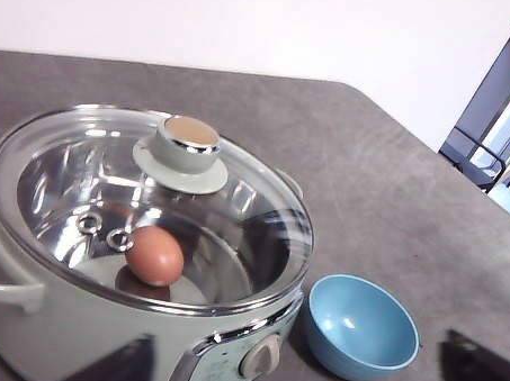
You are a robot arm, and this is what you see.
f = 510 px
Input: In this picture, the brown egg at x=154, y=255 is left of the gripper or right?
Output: Left
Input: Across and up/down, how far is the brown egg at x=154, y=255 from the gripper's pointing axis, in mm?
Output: Left 120 mm, then down 84 mm
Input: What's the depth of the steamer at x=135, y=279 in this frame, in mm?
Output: ~440 mm
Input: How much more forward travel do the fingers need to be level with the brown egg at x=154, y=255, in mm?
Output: ~278 mm
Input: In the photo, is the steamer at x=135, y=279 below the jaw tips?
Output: No
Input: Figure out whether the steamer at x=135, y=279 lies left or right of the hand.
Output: Left
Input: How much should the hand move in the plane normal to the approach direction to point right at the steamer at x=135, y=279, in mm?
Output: Left 141 mm, then down 109 mm
